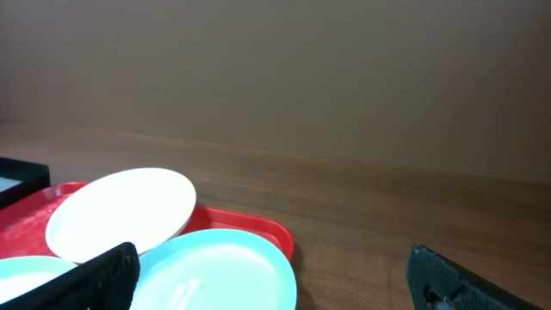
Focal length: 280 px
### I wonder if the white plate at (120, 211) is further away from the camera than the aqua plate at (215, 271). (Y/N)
Y

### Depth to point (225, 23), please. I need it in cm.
about 55.3 cm

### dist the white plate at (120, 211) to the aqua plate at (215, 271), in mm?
about 191 mm

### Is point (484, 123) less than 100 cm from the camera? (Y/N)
Y

